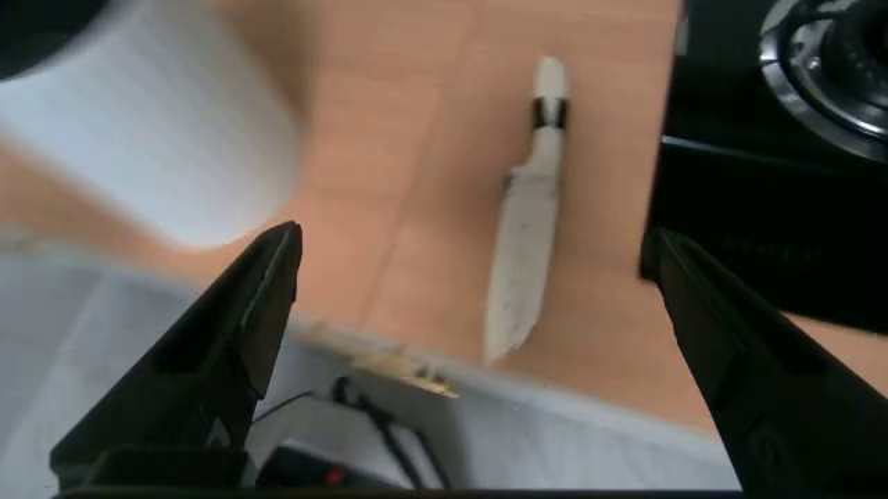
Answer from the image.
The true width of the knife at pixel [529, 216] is 4.3 cm.
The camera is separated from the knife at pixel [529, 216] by 35.1 cm.
